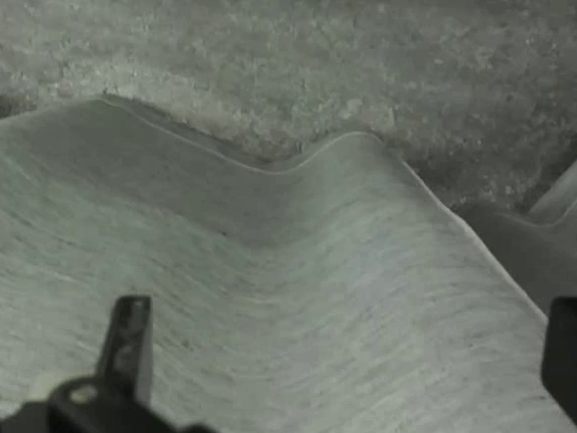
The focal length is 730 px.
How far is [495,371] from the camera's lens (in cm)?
38.8

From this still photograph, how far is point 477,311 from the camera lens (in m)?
0.449

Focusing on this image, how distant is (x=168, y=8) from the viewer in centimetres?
123.3

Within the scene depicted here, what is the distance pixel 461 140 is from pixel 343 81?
0.223 metres

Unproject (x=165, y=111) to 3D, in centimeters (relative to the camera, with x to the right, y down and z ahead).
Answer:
(-21.7, -18.4, 126.9)

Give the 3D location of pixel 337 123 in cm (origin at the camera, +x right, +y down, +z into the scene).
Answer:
(8.2, -15.9, 127.5)

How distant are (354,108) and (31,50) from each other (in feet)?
1.889

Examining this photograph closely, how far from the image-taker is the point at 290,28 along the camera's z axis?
124.0 cm

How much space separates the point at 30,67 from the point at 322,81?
0.516 meters

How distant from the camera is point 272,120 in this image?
1.273 metres

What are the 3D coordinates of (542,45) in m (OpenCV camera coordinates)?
(0.408, -0.278, 1.250)

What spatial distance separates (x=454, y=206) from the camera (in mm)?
1302

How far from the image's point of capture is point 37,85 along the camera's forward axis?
4.150 feet

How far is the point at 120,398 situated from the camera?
0.112m

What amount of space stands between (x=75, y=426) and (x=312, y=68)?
1187 millimetres

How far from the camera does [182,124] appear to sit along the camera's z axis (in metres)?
1.252

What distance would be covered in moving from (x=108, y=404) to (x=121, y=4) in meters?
1.217
